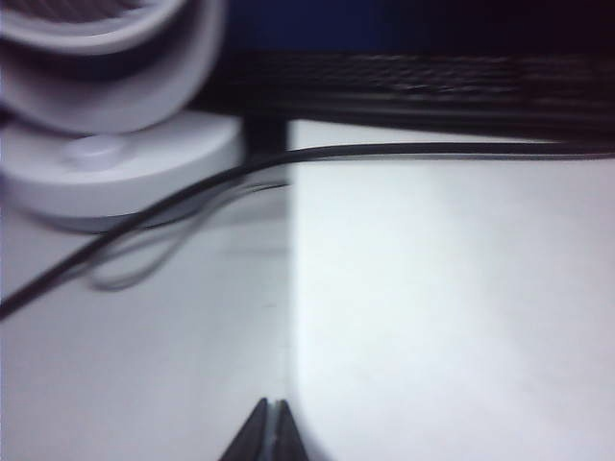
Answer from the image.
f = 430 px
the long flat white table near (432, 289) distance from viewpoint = 21.1 centimetres
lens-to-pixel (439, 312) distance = 19.9 centimetres
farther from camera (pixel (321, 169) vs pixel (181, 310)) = pixel (321, 169)
